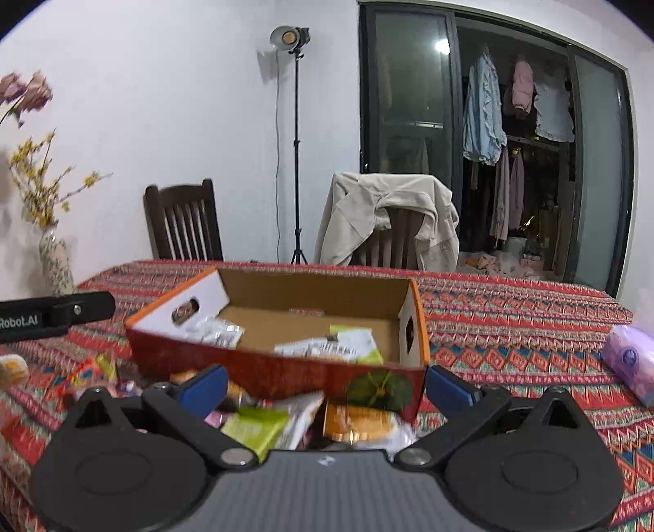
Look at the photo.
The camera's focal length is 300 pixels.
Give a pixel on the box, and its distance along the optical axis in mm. (x=278, y=368), 259 millimetres
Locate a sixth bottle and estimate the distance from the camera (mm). No sixth bottle visible.
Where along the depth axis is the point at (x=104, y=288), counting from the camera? ~592 millimetres.
